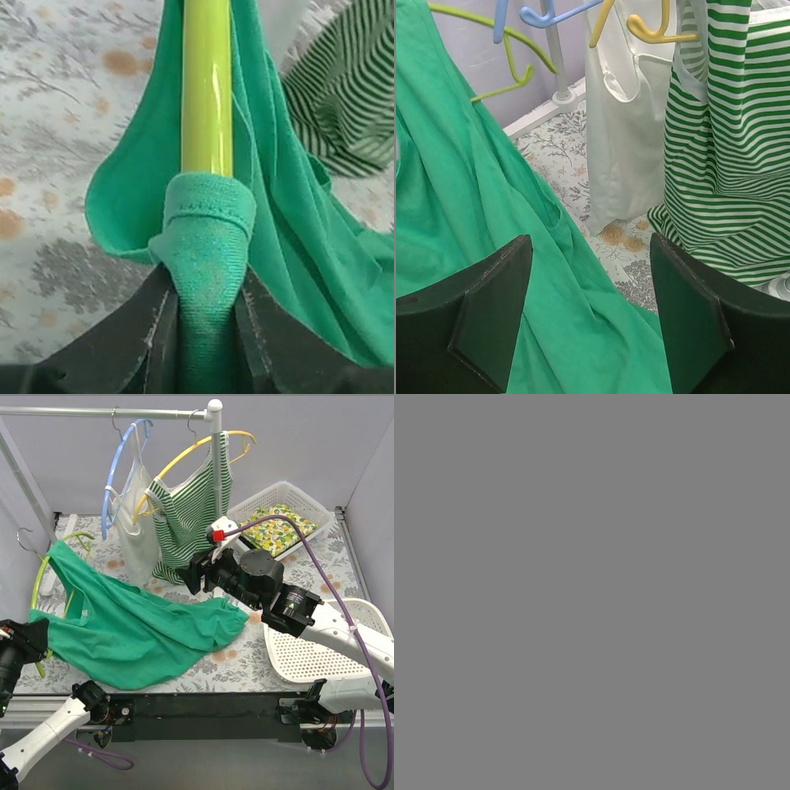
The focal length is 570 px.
Which of point (209, 321) and point (62, 43) is at the front, depth-wise? Use a full sentence.
Answer: Of point (209, 321) and point (62, 43), the shallower in depth is point (209, 321).
Measure how far point (380, 279) and point (70, 64) are from each other. In metres, please. Use a full sentence.
Answer: The direct distance between point (380, 279) and point (70, 64) works out to 0.404 m.
Can you measure point (151, 387) to point (209, 321) (metres)? Use a full sentence.
Answer: The real-world distance between point (151, 387) and point (209, 321) is approximately 0.042 m.
Tell me the distance between the camera and point (33, 145). In metres, please. Use a full sentence.
Answer: The picture puts point (33, 145) at a depth of 0.568 m.
Find the distance between point (358, 186) and the camera. In metres, please. Use a full sentence.
Answer: The distance from the camera to point (358, 186) is 0.676 m.
Distance between point (358, 186) and point (62, 43) please
In metres, please. Use a full sentence.
Answer: Measured point to point, point (358, 186) and point (62, 43) are 0.384 m apart.
From where this photo was taken, how far away is point (70, 64) (metres)? Use a full sentence.
Answer: The camera depth at point (70, 64) is 0.634 m.
Which object has the greater depth, point (380, 279) or point (151, 387)? Use a full sentence.
Answer: As for point (380, 279) and point (151, 387), the farther away is point (380, 279).
